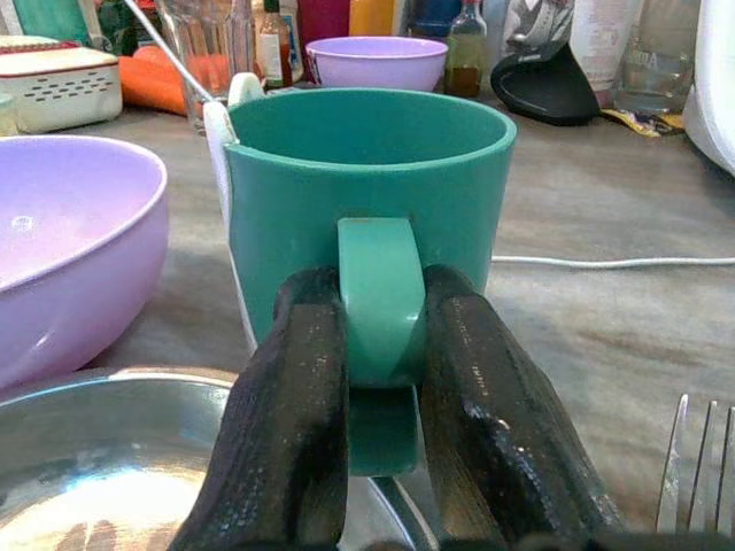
Q1. The fork at 674,482 vs point 660,410: is the first one nearer the camera?
A1. Yes.

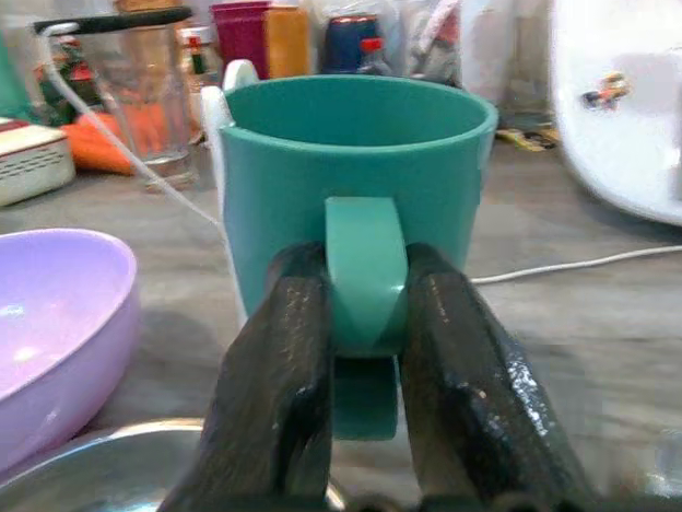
Q2. The teal plastic mug at 357,202 vs point 164,88: is the first one nearer the camera?
A2. Yes.

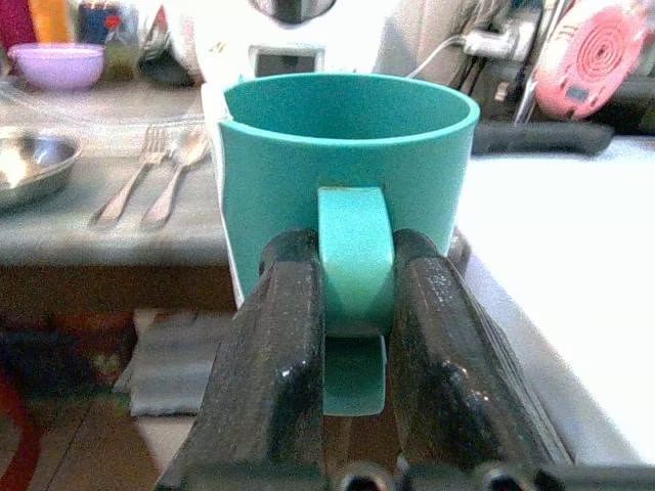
Q3. Point 183,35 vs the teal mug at 349,164: is the first one nearer the camera?
A3. No.

